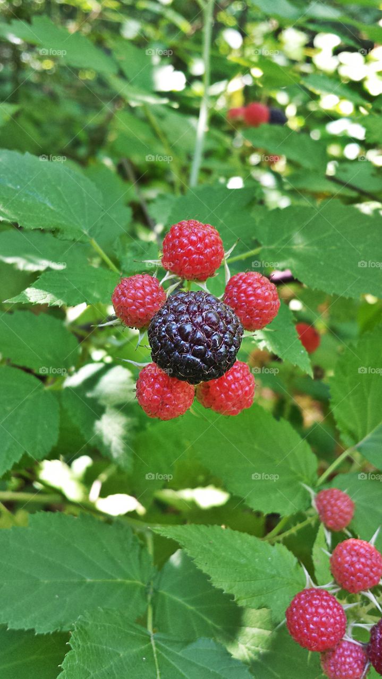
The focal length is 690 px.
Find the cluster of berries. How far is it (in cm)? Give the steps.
Location: (194, 326)
Endpoints: (185, 411), (194, 220)
Apparent size = sqrt((194 - 185)**2 + (411 - 220)**2) = 191 px
Actual size ~ 2.7 cm
Depth = focal length * actual size / apparent size = 690 * 2.7 / 191 = 9.8 cm
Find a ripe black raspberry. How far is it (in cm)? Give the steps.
Location: (195, 337)
Endpoints: (150, 324), (238, 348)
Apparent size = sqrt((238 - 150)**2 + (348 - 324)**2) = 91 px
Actual size ~ 1.3 cm
Depth = focal length * actual size / apparent size = 690 * 1.3 / 91 = 9.9 cm
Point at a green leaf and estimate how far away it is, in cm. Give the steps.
Location: (235, 457)
Endpoints: (136, 438), (314, 472)
Apparent size = sqrt((314 - 136)**2 + (472 - 438)**2) = 181 px
Actual size ~ 3.5 cm
Depth = focal length * actual size / apparent size = 690 * 3.5 / 181 = 13.3 cm
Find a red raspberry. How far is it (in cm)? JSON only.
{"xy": [192, 250], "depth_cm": 9.7}
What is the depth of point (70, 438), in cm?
14.7
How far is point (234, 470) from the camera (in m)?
0.130
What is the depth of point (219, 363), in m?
0.094
